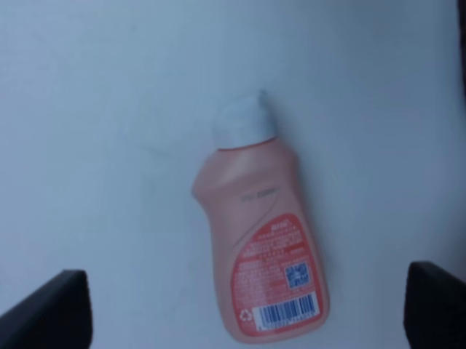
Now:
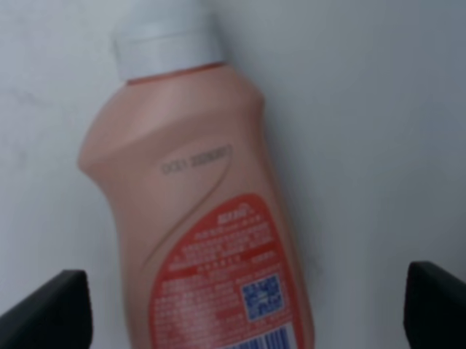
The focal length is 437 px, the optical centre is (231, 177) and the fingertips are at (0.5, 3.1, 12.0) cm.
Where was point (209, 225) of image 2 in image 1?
[266, 231]
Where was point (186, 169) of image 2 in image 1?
[254, 199]
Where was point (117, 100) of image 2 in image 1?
[212, 159]
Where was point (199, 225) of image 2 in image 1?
[260, 231]
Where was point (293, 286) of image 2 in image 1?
[315, 269]
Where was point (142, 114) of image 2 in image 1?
[228, 168]
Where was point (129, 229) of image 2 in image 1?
[220, 232]
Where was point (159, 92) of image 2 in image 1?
[238, 156]
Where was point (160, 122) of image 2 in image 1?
[239, 173]
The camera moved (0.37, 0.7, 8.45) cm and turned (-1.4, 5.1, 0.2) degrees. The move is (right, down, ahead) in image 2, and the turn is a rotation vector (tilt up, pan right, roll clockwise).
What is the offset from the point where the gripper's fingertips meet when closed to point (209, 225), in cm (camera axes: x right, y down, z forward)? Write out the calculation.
In image 1: (266, 231)
Lens distortion: small
With the camera's turn undone = (266, 231) rotated by (1.4, -5.1, -0.2) degrees = (227, 220)
Shift in x = 227 − 209 = 18 px
Pixels from centre = 227 − 231 = -4 px
Depth = (focal length × move right − pixels from centre × move ahead) / shift = (437 × 0.37 − (-4) × 8.45) / 18 = (161.69 − (-33.8)) / 18 = 195.49 / 18 = 10.9 cm
Right of the camera = (x − centre x) × depth / focal length = (209 − 231) × 10.9 / 437 = -0.5 cm
Down from the camera = (y − centre y) × depth / focal length = (225 − 177) × 10.9 / 437 = 1.2 cm
From the fingertips = (right, down, depth) − fingertips = (-0.5, 1.2, 10.9) − (0.5, 3.1, 12.0) = (-1.0, -1.9, -1.1) cm
Would closing now pinch that exact spot? no
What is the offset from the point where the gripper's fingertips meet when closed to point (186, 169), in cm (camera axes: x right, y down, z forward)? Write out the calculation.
In image 1: (254, 199)
Lens distortion: small
With the camera's turn undone = (254, 199) rotated by (1.4, -5.1, -0.2) degrees = (215, 188)
Shift in x = 215 − 186 = 29 px
Pixels from centre = 215 − 231 = -16 px
Depth = (focal length × move right − pixels from centre × move ahead) / shift = (437 × 0.37 − (-16) × 8.45) / 29 = (161.69 − (-135.2)) / 29 = 296.89 / 29 = 10.2 cm
Right of the camera = (x − centre x) × depth / focal length = (186 − 231) × 10.2 / 437 = -1.1 cm
Down from the camera = (y − centre y) × depth / focal length = (169 − 177) × 10.2 / 437 = -0.2 cm
From the fingertips = (right, down, depth) − fingertips = (-1.1, -0.2, 10.2) − (0.5, 3.1, 12.0) = (-1.6, -3.3, -1.8) cm
Would closing now pinch that exact spot? no
